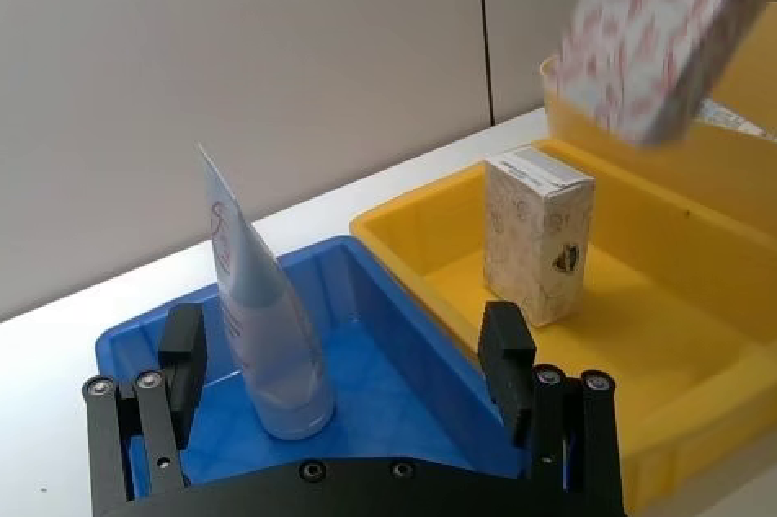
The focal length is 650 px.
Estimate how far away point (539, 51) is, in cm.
65.3
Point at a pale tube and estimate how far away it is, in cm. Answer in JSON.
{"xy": [257, 326], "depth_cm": 32.1}
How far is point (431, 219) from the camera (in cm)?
45.9
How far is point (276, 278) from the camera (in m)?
0.32
